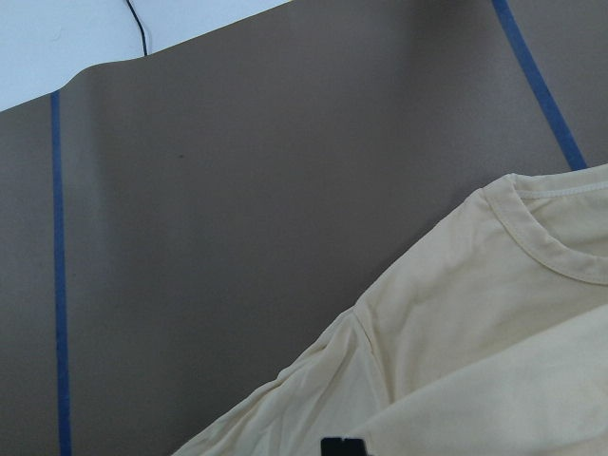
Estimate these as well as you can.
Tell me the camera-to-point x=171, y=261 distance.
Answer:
344 millimetres.
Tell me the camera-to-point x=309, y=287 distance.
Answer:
312 millimetres.
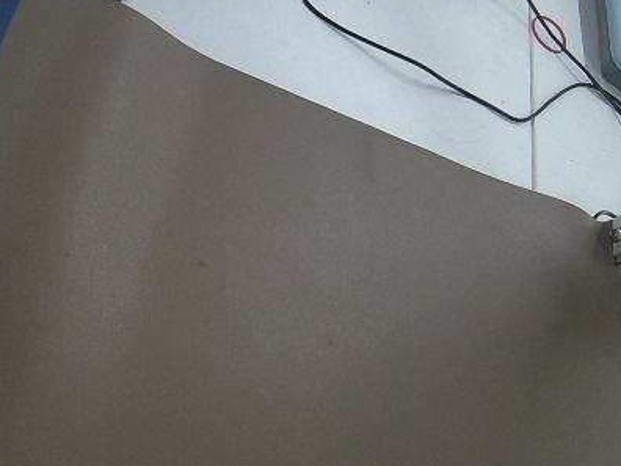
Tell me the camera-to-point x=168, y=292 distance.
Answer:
319 millimetres.
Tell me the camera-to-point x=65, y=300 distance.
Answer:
297 millimetres.
